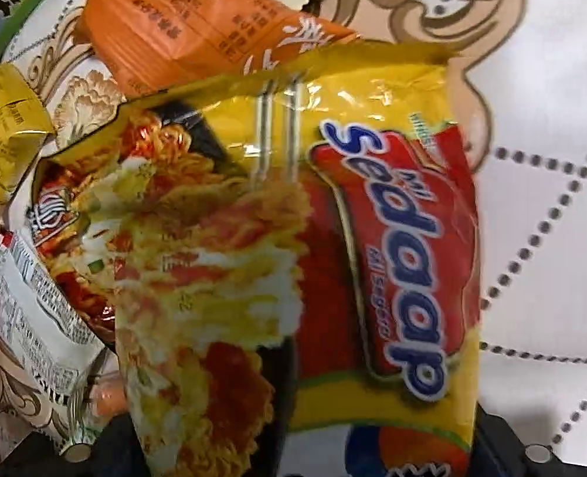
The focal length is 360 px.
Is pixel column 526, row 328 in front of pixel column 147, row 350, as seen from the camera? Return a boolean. false
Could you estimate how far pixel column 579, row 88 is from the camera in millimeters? about 87 millimeters
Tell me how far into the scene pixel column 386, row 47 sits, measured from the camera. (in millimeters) about 95 millimeters
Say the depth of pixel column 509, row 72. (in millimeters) about 96 millimeters
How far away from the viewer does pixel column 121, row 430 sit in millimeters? about 76 millimeters
